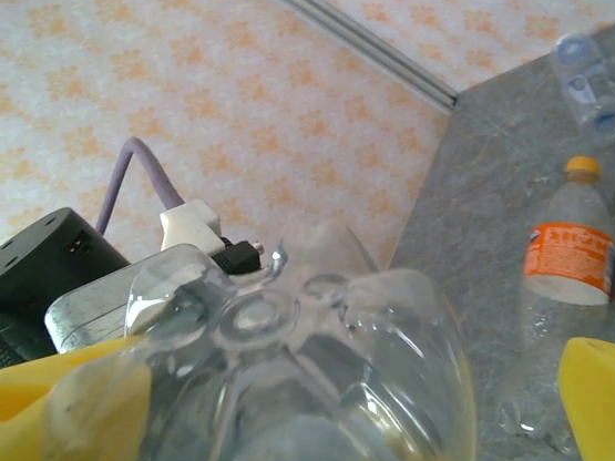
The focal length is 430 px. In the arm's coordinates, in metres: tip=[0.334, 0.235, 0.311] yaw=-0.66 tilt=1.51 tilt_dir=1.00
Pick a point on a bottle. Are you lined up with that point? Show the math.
Bottle: pixel (565, 289)
Going straight down, the gripper lands: right of the picture
Error right in the picture ~ -0.046 m
Error up in the picture ~ 0.191 m
Picture right, in the arm's axes = (cos(yaw), sin(yaw)) = (cos(-0.66), sin(-0.66)) = (0.790, -0.613)
Picture up, in the arm's axes = (-sin(yaw), cos(yaw)) = (0.613, 0.790)
Move = error right * picture right + error up * picture up = -0.046 * (0.790, -0.613) + 0.191 * (0.613, 0.790) = (0.081, 0.179) m
Goal = tip + move = (0.334, 0.235) + (0.081, 0.179) = (0.415, 0.414) m
Length of the move = sqrt(0.081**2 + 0.179**2) = 0.196 m
Lined up (within 0.02 m)? 0.196 >= 0.02, so no
